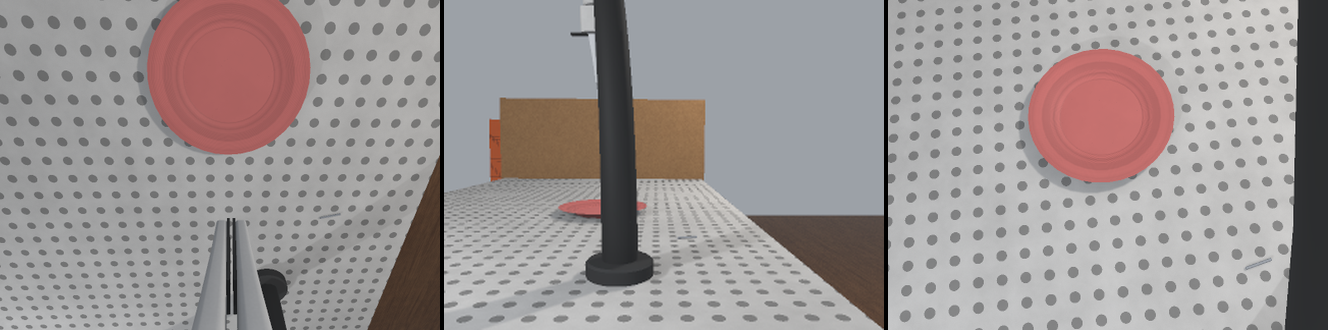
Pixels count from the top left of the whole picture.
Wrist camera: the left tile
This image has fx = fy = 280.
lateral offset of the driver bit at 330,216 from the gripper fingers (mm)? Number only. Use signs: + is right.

180

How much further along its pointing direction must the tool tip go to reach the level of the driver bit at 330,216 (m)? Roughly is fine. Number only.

0.33

